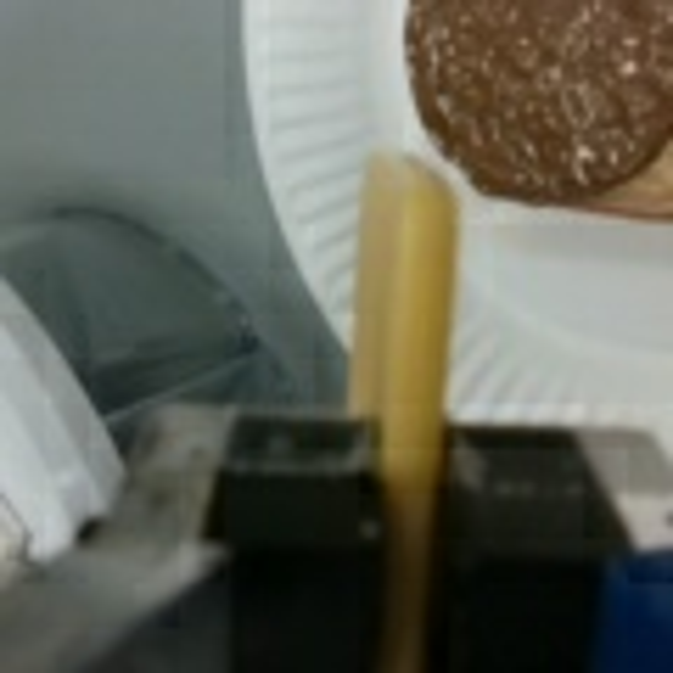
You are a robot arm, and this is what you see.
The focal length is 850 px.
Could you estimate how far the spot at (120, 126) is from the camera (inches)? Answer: 12.3 inches
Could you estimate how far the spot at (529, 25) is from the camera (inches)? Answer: 7.4 inches
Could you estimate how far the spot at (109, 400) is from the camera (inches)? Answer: 10.4 inches
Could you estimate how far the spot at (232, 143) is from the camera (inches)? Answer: 11.1 inches
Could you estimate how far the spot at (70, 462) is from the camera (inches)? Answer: 8.5 inches
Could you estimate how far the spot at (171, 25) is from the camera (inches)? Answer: 11.2 inches
